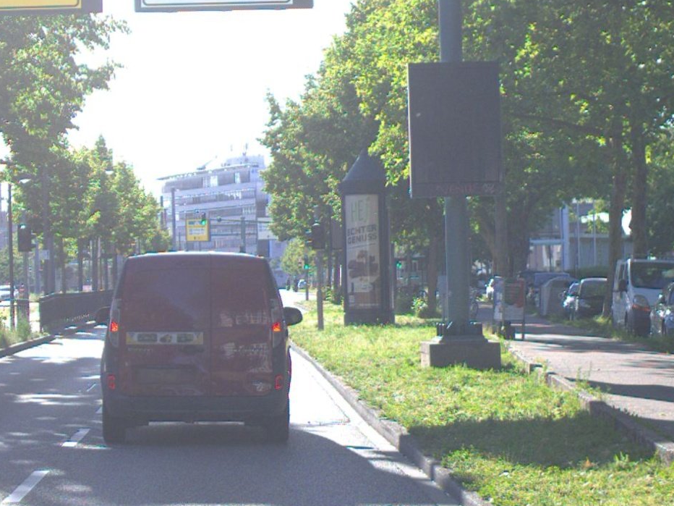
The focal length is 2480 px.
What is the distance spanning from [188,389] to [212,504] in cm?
523

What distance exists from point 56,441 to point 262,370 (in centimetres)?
298

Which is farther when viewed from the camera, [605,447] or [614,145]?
[614,145]

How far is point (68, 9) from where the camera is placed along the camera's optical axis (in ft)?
115

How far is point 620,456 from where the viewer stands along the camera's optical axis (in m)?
18.8

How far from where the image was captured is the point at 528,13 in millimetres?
41617

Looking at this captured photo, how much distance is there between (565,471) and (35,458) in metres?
5.88

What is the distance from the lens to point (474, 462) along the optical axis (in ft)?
61.0

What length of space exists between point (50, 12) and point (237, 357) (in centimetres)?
1421

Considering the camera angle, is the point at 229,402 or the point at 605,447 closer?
the point at 605,447

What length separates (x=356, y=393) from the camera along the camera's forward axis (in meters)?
34.2

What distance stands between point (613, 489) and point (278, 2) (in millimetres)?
19972

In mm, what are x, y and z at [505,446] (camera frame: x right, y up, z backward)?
(1387, -1573, -20340)

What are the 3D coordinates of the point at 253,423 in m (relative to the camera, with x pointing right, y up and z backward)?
(-0.75, -1.51, -22.15)

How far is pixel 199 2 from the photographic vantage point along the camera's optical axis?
35202 millimetres

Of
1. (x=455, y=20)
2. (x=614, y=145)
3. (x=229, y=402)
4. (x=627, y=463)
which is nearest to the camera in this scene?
(x=627, y=463)

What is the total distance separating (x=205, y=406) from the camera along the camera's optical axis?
21.9 m

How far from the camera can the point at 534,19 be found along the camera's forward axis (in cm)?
4151

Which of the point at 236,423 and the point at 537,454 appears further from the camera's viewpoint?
the point at 236,423

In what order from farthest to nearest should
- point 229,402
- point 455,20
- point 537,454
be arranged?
point 455,20 > point 229,402 > point 537,454

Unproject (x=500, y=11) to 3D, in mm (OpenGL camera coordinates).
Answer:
(2770, 4042, -42037)

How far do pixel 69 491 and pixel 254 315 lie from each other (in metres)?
4.22

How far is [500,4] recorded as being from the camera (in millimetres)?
43893
